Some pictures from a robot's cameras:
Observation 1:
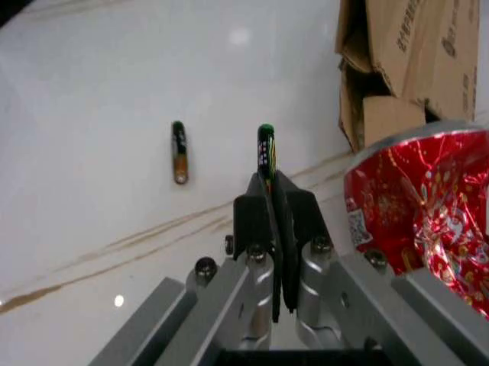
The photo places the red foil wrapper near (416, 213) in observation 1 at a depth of 3.8in.
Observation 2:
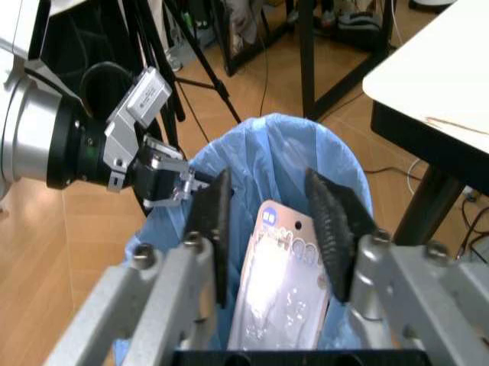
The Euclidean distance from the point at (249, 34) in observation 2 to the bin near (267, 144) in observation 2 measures 77.7in.
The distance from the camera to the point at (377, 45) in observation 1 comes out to 5.3in.
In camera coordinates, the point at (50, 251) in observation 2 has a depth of 56.7in.
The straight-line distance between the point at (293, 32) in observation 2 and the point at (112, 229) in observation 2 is 75.7in.
